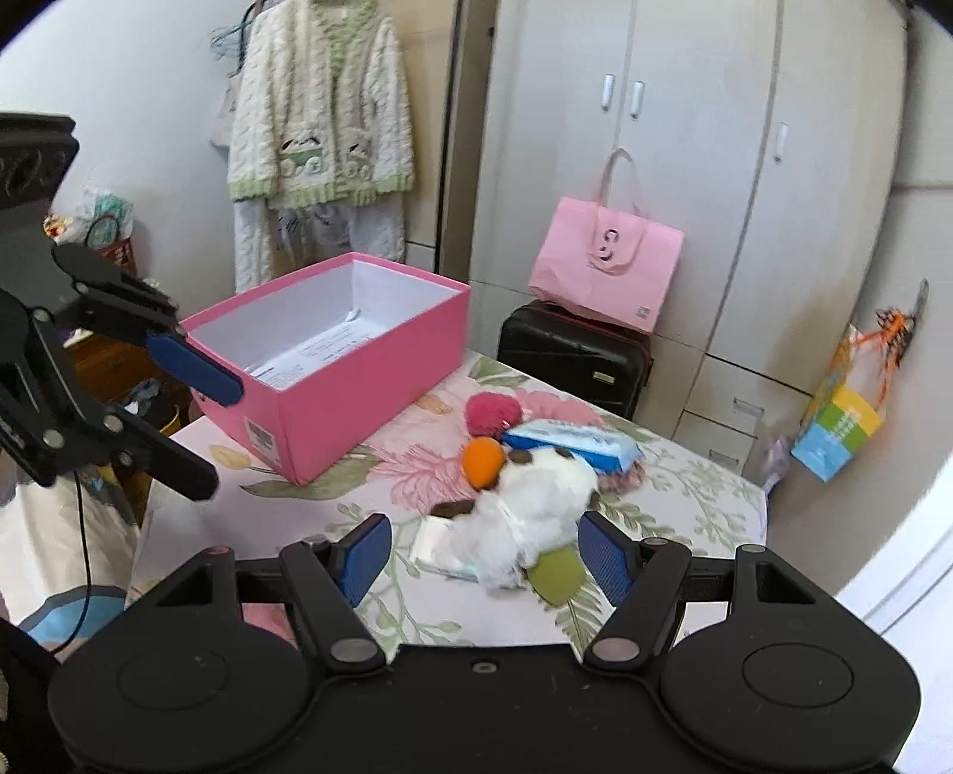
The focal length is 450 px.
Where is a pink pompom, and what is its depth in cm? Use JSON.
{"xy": [494, 413], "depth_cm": 45.2}
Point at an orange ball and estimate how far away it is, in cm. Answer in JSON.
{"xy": [484, 461], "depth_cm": 40.1}
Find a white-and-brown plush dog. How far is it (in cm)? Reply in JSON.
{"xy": [536, 494], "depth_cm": 30.5}
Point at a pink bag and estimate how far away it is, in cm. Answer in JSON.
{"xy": [607, 268], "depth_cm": 94.5}
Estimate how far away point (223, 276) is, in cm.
150.1
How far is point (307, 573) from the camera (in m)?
0.083
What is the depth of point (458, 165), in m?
1.230
